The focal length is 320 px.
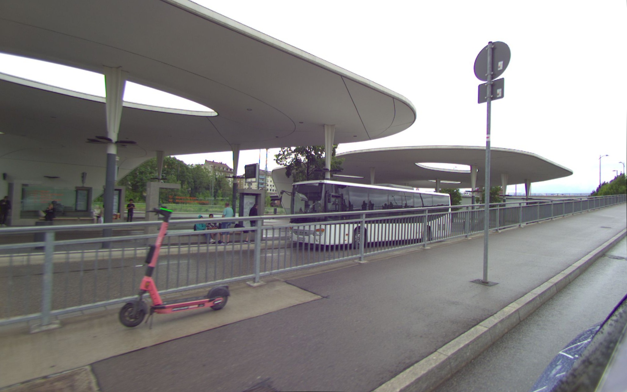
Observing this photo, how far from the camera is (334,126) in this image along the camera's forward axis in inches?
778

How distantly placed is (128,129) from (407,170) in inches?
1309

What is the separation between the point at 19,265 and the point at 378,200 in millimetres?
15831

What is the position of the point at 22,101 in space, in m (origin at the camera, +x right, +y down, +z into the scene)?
(-15.91, -4.83, 17.96)

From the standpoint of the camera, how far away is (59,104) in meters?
18.8

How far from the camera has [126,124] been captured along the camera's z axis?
72.0ft

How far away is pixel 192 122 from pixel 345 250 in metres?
14.2

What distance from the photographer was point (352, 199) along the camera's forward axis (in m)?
17.6

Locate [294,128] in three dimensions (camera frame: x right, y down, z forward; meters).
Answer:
(-0.96, -4.02, 21.24)

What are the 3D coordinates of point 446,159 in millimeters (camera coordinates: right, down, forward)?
(13757, -3151, 32545)

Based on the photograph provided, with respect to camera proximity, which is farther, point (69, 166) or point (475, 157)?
point (69, 166)

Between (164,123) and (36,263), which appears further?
(164,123)

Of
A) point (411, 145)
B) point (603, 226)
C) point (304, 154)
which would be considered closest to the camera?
point (603, 226)

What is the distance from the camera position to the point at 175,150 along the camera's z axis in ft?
105

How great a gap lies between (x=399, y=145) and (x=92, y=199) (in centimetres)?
3535

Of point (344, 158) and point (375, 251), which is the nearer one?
point (375, 251)

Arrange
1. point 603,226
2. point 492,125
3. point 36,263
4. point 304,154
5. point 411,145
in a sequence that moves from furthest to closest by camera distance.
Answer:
point 304,154 > point 411,145 > point 603,226 > point 36,263 > point 492,125

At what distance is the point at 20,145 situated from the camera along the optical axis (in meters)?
32.4

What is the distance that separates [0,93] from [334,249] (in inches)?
749

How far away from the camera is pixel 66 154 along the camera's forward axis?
3606 cm

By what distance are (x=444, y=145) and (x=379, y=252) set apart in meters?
19.4

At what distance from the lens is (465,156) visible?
3137 cm

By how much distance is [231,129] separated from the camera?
23048 millimetres
